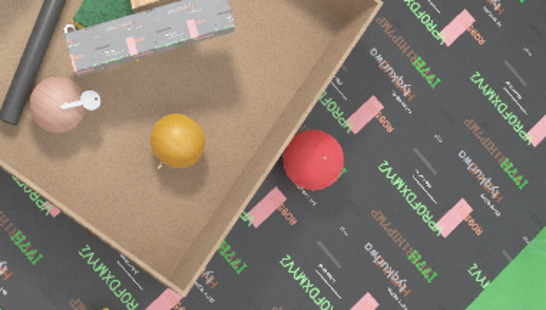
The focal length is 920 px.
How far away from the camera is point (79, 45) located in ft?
3.256

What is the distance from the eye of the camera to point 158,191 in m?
1.098

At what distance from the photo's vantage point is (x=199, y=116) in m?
1.116

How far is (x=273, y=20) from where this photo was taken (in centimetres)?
114.8

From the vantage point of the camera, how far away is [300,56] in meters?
1.155

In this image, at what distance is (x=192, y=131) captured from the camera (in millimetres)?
1051

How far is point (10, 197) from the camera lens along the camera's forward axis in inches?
41.48

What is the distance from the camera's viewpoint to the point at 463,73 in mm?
1216
